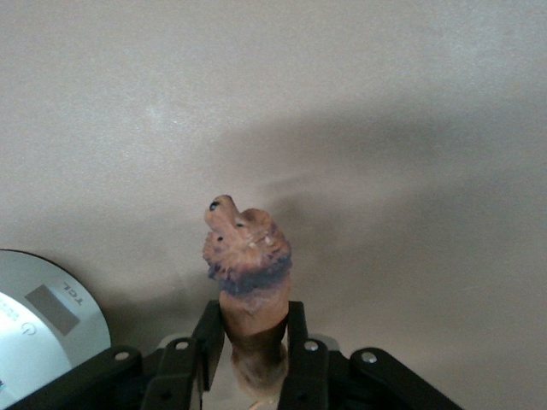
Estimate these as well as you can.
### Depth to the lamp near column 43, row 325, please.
16.3 cm

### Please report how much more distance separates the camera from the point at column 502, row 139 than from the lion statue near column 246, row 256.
6.9 cm

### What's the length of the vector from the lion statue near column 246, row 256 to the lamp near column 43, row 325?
12.4 cm

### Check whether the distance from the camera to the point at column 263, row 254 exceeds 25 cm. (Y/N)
N

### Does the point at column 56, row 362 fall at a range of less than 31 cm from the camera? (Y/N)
Y

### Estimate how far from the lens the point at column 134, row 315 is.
20.3 cm

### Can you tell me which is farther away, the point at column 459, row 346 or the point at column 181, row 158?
The point at column 459, row 346

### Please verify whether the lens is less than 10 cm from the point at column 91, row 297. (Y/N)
N

